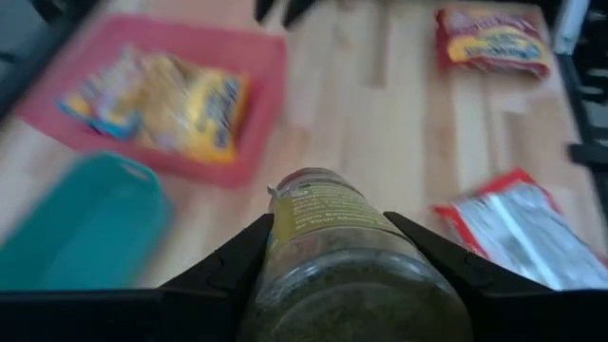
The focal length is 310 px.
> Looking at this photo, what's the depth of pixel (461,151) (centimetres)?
Looks like 36.1 cm.
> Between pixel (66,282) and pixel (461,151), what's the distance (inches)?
approx 17.5 in
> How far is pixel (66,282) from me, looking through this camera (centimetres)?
It's about 29.9 cm away.
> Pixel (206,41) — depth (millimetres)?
Around 390 mm.
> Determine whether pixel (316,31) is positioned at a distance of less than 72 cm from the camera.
Yep
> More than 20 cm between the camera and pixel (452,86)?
Yep
